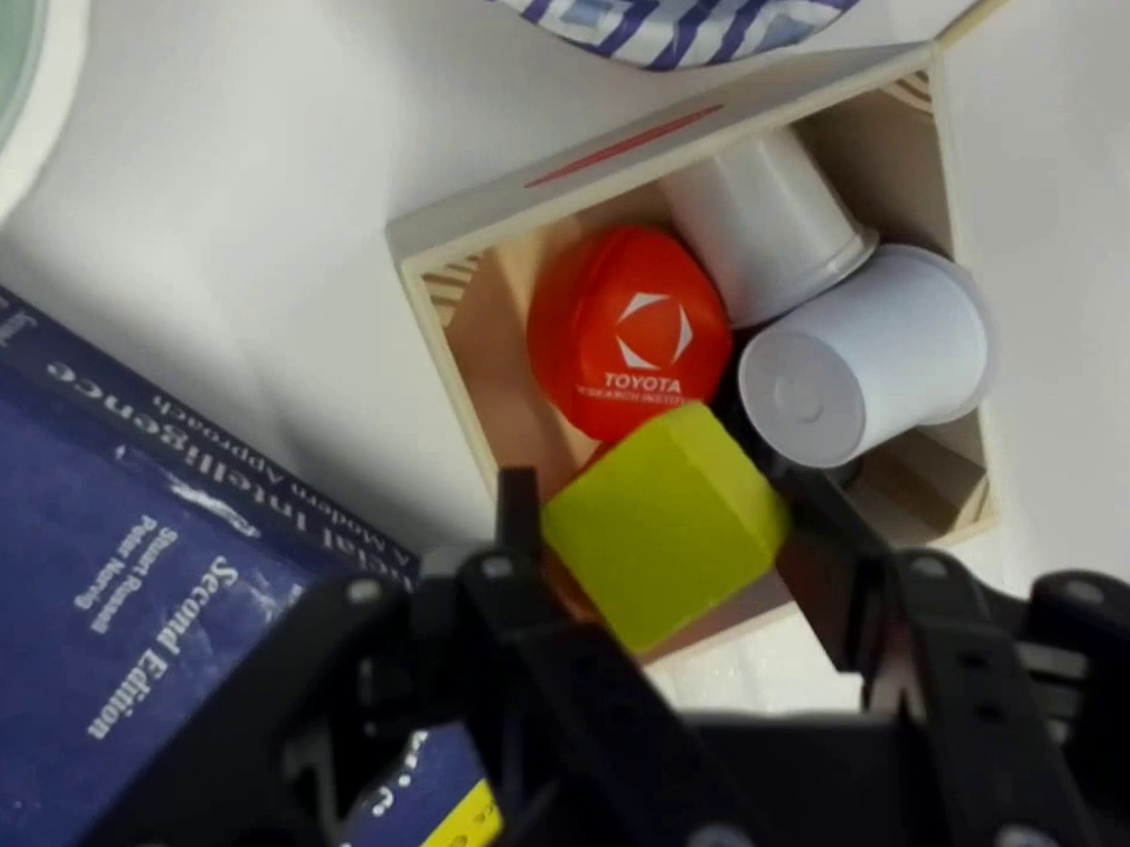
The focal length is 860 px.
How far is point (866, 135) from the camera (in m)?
0.228
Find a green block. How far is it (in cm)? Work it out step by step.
Location: (667, 525)
Edge pixels: (583, 587), (751, 464)
Apparent span = sqrt((751 - 583)^2 + (587 - 464)^2) = 208 px
Real span ≈ 3.9 cm
Depth = focal length * real span / apparent span = 860 * 3.9 / 208 = 16.1 cm
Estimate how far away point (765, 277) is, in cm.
23.0
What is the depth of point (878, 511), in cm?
27.1
